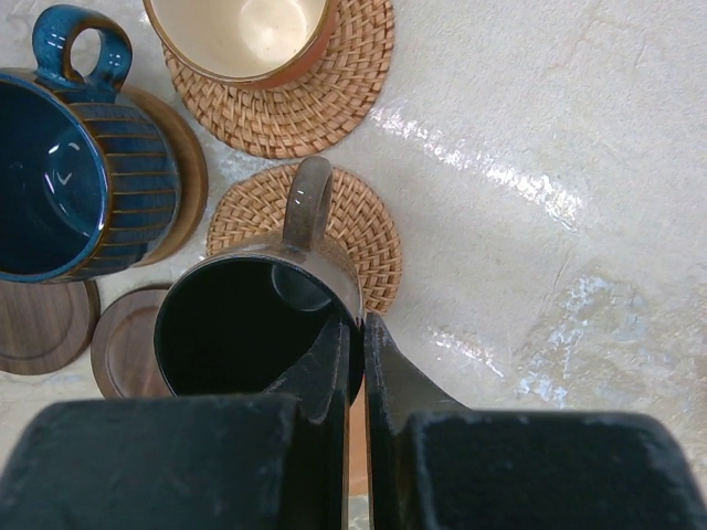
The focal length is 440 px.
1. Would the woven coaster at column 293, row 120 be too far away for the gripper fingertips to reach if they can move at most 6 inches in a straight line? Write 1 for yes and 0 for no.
0
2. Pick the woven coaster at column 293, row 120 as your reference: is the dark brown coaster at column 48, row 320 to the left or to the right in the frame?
left
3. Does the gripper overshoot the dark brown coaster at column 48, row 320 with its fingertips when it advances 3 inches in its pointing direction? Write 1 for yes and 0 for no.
1
